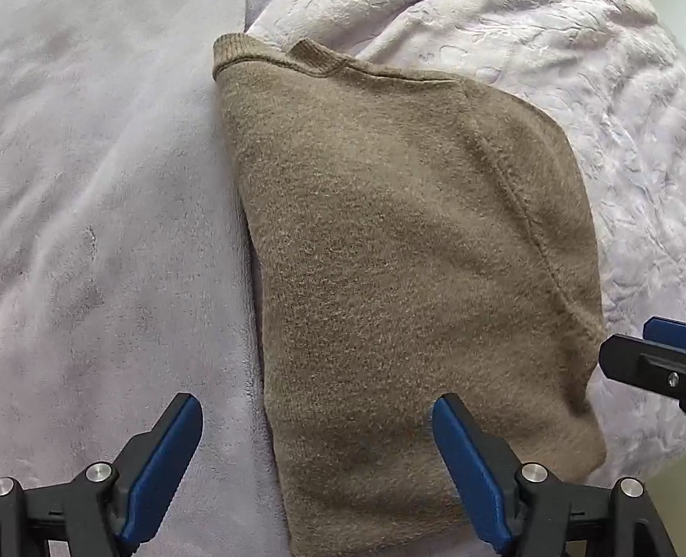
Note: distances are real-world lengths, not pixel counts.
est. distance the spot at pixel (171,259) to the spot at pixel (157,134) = 7.9 cm
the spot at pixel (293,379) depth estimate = 15.2 cm
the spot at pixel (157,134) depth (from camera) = 18.8 cm
